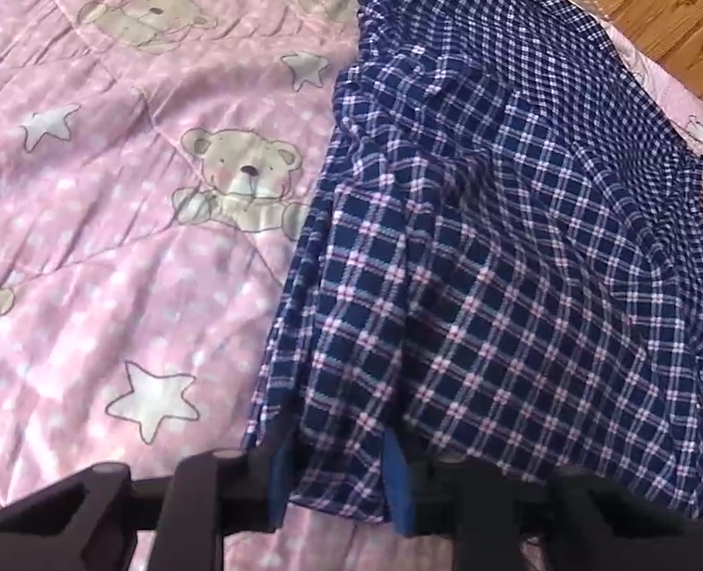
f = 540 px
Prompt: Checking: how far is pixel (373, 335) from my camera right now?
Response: Approximately 5.8 inches.

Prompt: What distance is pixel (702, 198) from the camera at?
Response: Approximately 17.0 inches.

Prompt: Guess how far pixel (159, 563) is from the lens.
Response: Approximately 2.5 inches.

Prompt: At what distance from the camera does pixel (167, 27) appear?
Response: Approximately 8.9 inches.

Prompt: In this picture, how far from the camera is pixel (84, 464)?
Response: Approximately 5.3 inches.

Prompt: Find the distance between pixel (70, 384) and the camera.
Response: Approximately 5.6 inches.

